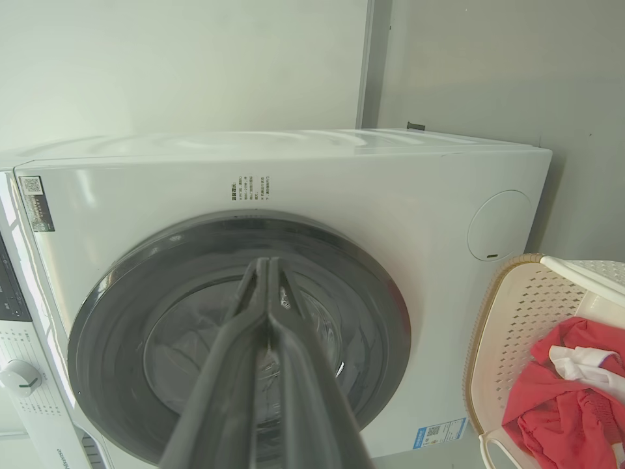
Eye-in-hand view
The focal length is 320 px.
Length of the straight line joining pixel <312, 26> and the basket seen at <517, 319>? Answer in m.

around 0.845m

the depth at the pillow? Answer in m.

pillow not visible

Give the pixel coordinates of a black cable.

not in view

